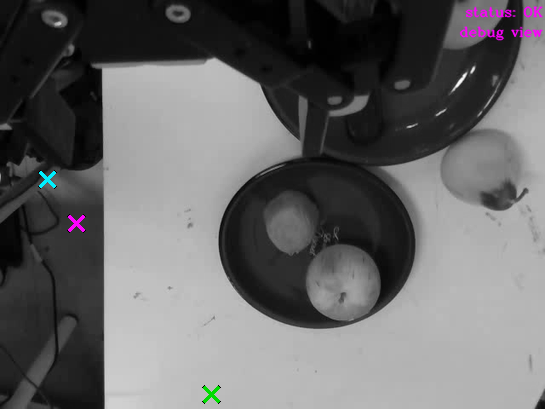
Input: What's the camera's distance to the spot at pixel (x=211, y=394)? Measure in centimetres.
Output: 74.4 cm
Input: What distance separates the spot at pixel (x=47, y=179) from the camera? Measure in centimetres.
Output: 113.3 cm
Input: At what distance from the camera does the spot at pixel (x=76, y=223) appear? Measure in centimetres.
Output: 131.9 cm
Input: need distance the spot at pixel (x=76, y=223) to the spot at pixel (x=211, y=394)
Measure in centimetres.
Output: 74.2 cm
